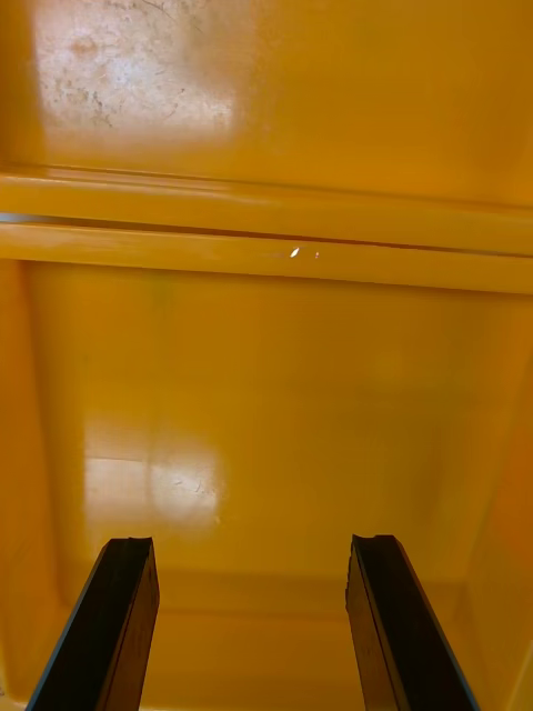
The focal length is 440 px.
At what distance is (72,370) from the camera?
0.867 feet

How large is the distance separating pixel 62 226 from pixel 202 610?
0.965 ft

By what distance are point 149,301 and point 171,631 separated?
0.800 ft

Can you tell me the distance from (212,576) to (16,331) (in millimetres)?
217

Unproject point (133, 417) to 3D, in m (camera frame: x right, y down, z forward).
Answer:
(-0.077, 0.046, 0.275)

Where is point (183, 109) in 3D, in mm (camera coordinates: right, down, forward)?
(-36, -118, 218)

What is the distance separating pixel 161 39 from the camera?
0.21 m

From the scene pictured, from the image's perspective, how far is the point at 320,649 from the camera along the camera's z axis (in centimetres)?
31.4

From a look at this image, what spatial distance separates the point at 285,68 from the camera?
212 mm

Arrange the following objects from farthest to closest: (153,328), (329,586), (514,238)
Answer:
(329,586) → (153,328) → (514,238)

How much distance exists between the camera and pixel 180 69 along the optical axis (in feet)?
0.70

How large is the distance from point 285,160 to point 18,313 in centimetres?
17.0

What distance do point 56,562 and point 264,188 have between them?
0.965 ft

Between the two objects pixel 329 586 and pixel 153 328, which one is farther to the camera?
pixel 329 586

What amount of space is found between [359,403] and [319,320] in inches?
2.39

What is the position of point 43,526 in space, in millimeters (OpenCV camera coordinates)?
(-143, 123, 293)

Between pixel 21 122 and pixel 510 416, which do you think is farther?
pixel 510 416

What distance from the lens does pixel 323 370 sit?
264mm

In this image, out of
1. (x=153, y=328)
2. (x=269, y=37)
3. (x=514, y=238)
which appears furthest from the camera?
(x=153, y=328)

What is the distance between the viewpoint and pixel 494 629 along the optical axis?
0.28 metres

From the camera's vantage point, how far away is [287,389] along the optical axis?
10.56 inches

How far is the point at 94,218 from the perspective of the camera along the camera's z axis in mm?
175

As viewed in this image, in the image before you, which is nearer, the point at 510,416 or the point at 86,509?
the point at 510,416
